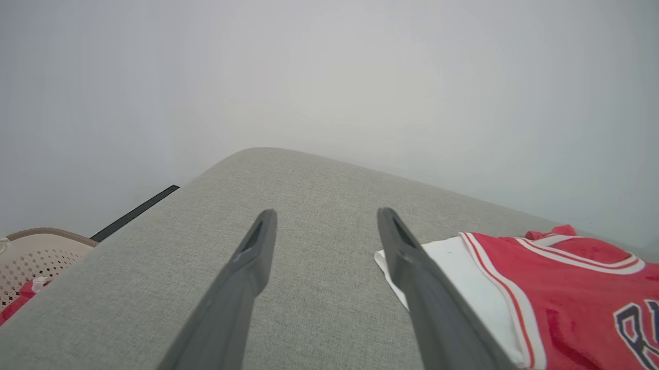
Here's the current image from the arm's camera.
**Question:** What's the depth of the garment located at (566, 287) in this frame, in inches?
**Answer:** 9.4

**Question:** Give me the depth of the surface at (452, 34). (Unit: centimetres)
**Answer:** 48.3

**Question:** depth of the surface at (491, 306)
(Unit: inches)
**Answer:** 9.4

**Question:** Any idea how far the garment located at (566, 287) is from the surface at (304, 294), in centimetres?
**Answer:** 26.0

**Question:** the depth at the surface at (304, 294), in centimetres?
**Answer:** 22.9

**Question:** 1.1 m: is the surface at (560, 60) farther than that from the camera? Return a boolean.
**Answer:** False

